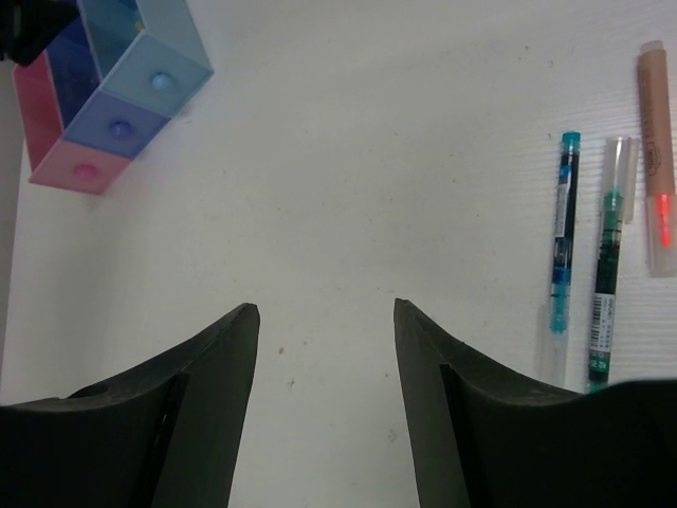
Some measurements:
gripper lateral delta to the blue pen at pixel [567, 184] (centimetres): right: 13
sensor-to-blue pen at pixel [567, 184] distance (centimetres): 23
the pink-orange pen at pixel [654, 97] left/right of gripper: right
end effector approach offset of the pink-orange pen at pixel [654, 97] (centimetres): 12
